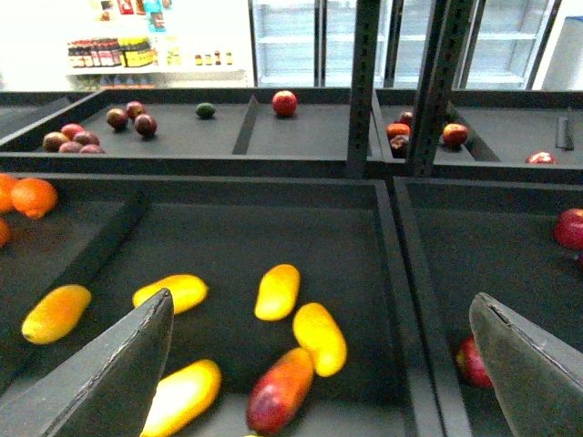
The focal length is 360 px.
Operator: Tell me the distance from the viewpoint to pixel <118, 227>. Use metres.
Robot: 0.805
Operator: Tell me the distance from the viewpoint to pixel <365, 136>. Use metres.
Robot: 0.820
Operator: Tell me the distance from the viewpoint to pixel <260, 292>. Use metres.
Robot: 0.610
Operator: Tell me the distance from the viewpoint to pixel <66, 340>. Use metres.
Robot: 0.573
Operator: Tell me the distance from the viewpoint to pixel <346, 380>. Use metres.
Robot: 0.510
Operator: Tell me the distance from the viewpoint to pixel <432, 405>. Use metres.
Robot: 0.412
